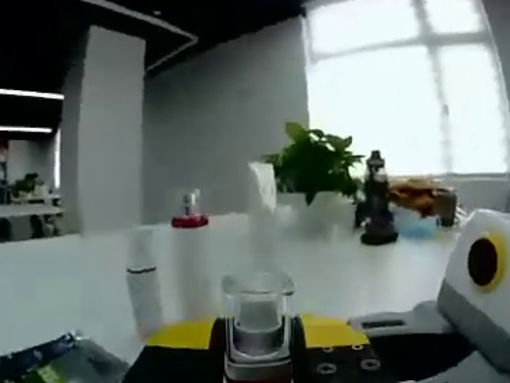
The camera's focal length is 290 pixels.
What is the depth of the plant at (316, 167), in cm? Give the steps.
Physical size ≈ 29.3 cm
Edge pixels: (271, 155), (353, 177)
Apparent size = √((353 - 271)² + (177 - 155)²) = 85 px
Distance from the camera = focal length · physical size / apparent size = 290 · 29.3 / 85 = 100.0 cm
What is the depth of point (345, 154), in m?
0.963
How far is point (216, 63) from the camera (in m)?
3.090
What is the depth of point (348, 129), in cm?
226.5
